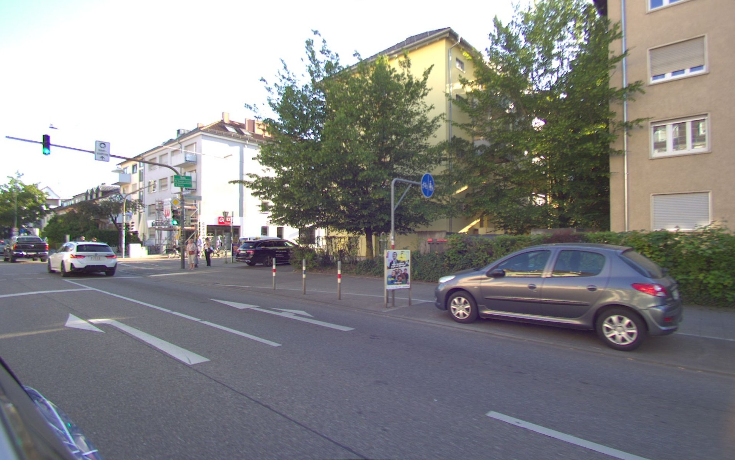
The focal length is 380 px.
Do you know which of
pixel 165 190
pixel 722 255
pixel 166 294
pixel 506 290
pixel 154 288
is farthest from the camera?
pixel 165 190

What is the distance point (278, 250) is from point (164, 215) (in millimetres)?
23533

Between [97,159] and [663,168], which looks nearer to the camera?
[663,168]

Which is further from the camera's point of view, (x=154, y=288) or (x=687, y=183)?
(x=687, y=183)

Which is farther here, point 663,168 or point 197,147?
point 197,147

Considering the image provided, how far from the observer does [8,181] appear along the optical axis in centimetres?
5362

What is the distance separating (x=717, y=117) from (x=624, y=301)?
1269 centimetres

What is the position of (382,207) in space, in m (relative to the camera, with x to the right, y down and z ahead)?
(0.84, -0.83, 15.57)

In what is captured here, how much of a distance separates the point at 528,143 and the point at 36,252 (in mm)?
29866

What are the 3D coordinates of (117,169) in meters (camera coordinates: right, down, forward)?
(-33.95, -7.97, 53.16)

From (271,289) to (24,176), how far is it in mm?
62453

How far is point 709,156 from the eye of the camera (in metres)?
13.4

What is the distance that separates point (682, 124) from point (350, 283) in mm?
15841

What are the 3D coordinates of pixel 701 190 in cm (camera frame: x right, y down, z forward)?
(1209, -133, 1362)

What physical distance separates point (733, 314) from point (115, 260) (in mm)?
19084

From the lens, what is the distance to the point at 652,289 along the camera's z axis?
5039 mm

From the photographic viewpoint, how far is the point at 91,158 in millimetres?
17791

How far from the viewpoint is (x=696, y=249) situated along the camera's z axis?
798 centimetres

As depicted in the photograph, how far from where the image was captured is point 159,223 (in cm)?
4582

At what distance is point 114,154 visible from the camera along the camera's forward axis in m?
18.1

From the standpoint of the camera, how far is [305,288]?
11.5 meters

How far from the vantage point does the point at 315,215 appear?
1597 centimetres

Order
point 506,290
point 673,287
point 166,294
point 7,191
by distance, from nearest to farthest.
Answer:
1. point 673,287
2. point 506,290
3. point 166,294
4. point 7,191
